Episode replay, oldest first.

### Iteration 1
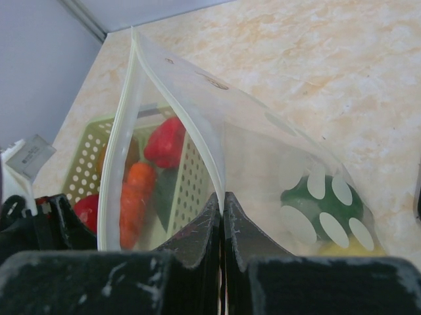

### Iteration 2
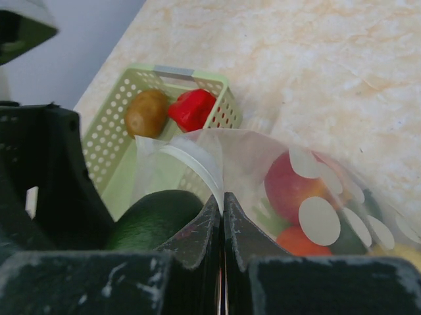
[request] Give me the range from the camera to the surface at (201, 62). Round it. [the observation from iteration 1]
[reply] about 0.55 m

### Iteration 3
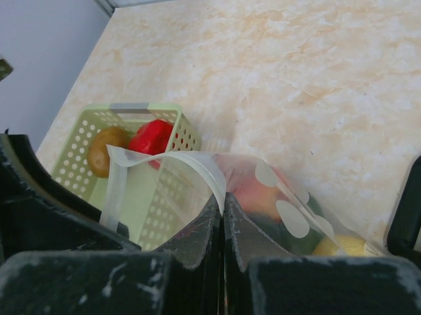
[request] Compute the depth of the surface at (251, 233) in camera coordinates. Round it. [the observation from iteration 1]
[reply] about 0.09 m
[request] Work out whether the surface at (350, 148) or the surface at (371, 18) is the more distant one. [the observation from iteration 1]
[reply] the surface at (371, 18)
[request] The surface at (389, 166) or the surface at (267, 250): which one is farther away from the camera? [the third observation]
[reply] the surface at (389, 166)
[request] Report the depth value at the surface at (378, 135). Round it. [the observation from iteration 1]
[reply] about 0.34 m
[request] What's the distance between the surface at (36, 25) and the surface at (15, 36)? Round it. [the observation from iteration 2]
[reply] about 0.01 m
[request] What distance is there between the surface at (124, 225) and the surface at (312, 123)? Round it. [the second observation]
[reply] about 0.30 m
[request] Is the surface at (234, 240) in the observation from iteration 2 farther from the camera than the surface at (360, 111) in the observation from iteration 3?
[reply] nope
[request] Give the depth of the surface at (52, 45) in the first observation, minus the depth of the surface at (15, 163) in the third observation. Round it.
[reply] 0.55 m
